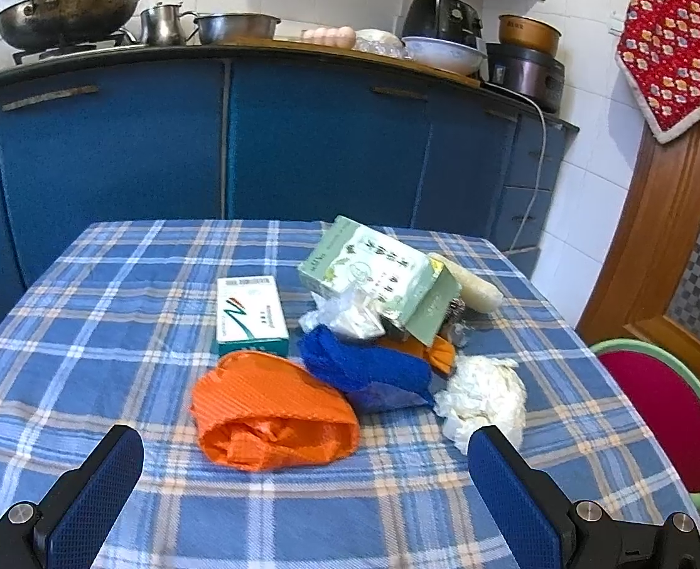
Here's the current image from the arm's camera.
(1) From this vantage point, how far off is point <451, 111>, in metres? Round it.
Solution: approx. 0.84 metres
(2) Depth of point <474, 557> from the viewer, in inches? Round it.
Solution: approx. 6 inches
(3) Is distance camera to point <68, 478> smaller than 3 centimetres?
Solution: no
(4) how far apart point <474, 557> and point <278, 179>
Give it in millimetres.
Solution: approx. 657 millimetres
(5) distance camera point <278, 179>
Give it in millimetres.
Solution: approx. 687 millimetres
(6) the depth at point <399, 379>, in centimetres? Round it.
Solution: approx. 22 centimetres
